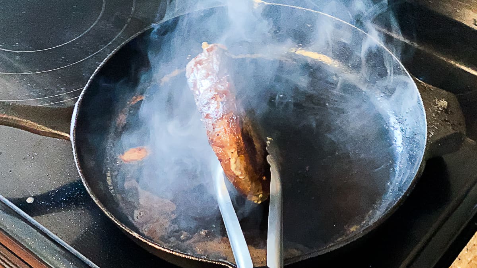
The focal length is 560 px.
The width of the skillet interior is 29.5 centimeters.
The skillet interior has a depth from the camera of 50.0 centimeters.
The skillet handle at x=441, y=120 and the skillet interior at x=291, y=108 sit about 12.9 centimeters from each other.
